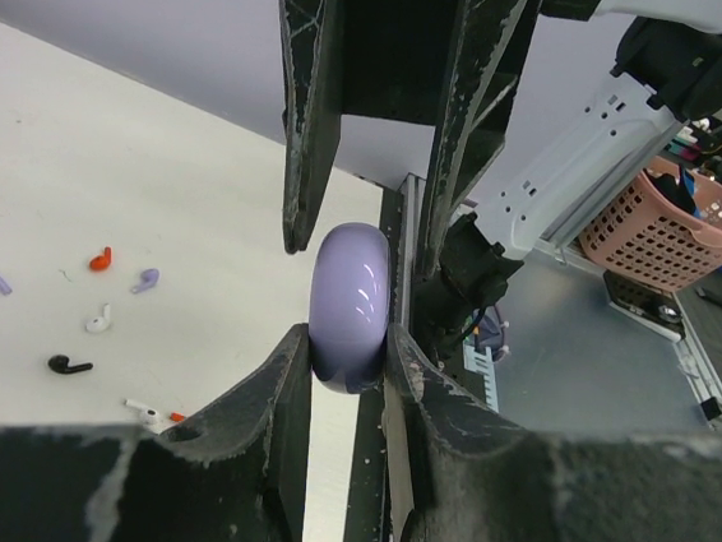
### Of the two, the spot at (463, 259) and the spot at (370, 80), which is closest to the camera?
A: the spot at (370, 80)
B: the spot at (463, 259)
A

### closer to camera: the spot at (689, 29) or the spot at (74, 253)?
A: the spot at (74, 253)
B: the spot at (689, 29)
B

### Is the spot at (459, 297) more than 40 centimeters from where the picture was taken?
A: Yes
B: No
A

